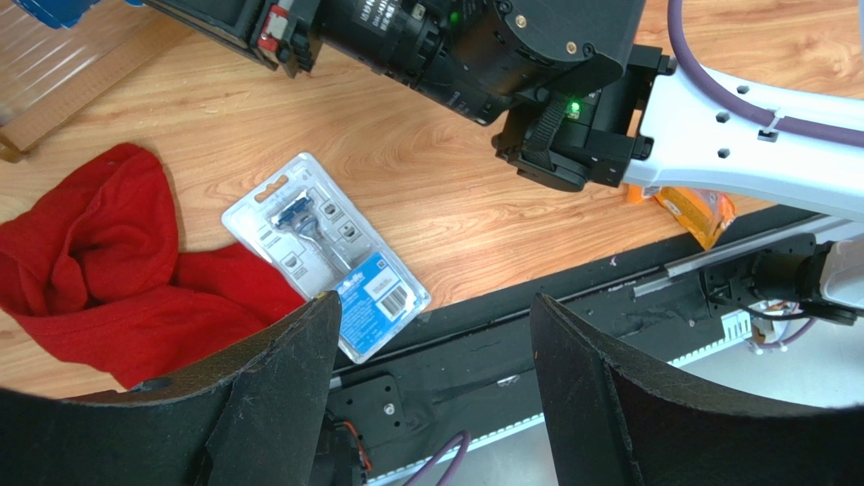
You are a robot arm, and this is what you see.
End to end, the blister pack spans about 19.5 centimetres.
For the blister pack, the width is 9.6 centimetres.
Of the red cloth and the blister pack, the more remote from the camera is the blister pack.
